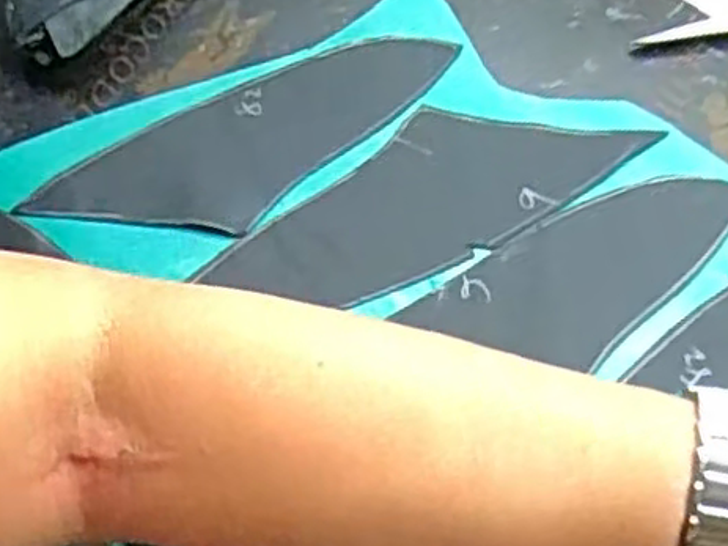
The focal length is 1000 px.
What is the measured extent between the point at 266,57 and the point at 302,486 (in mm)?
266

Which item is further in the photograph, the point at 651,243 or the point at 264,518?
the point at 651,243

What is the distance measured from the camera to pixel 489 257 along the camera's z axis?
413 mm

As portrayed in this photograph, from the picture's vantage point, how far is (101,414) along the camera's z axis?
26.5cm

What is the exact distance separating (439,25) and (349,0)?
0.050 metres

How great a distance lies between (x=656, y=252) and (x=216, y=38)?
228 millimetres

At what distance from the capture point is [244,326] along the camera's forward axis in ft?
0.882

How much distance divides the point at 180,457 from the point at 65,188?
0.209 metres

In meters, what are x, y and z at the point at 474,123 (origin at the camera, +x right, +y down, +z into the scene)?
(0.049, -0.067, 0.449)

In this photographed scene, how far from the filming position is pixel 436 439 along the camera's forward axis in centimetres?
25.6

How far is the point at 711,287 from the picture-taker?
1.320ft

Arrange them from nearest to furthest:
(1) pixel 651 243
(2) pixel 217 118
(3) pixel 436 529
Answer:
(3) pixel 436 529 < (1) pixel 651 243 < (2) pixel 217 118

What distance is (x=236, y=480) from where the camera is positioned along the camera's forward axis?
0.856 ft

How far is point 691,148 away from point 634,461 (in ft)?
0.717

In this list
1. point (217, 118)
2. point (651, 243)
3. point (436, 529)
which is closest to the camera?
point (436, 529)

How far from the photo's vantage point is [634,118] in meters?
0.444

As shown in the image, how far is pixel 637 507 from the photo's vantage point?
0.255 metres

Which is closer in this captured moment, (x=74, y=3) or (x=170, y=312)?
(x=170, y=312)

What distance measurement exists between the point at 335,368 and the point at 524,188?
18.8cm

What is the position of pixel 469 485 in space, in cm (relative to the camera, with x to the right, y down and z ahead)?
(2.7, 5.5, 25.7)

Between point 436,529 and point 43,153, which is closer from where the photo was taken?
point 436,529

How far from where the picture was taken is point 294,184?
43.2cm

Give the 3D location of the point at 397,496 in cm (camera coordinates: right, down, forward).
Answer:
(0.9, 5.8, 25.9)
